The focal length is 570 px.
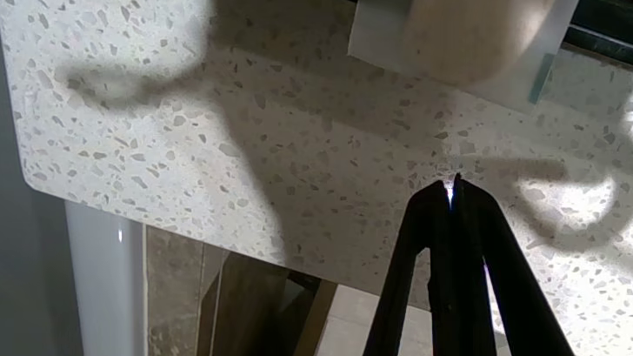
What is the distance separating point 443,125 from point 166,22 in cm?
8.5

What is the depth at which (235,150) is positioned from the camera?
19.5 centimetres

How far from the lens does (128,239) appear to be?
23.64 inches

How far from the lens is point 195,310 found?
66.7 centimetres

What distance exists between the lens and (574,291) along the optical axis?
0.19 m

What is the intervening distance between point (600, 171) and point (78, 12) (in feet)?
0.53

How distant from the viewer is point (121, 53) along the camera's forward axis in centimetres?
18.6

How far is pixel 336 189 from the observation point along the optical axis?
0.19 m

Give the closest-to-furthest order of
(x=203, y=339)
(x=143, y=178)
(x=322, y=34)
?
(x=322, y=34) → (x=143, y=178) → (x=203, y=339)

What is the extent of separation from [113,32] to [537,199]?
139 mm

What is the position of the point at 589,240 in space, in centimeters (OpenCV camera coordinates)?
(9.2, 2.1, 17.9)

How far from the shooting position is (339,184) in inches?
7.56

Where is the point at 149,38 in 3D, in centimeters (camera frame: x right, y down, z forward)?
(-4.7, -4.0, 18.1)

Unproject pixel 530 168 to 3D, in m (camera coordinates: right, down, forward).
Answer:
(0.067, -0.003, 0.171)

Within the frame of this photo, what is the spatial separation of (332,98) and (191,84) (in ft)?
0.14

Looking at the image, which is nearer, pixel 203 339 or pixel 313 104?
pixel 313 104

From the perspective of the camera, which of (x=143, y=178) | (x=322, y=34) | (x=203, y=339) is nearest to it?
(x=322, y=34)

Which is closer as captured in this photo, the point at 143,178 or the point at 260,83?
the point at 260,83

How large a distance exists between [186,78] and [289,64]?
0.03 meters

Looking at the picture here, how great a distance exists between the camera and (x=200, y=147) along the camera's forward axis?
0.20 m

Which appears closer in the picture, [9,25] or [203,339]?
[9,25]

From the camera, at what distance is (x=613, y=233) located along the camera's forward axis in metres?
0.18

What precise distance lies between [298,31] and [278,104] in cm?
2.4
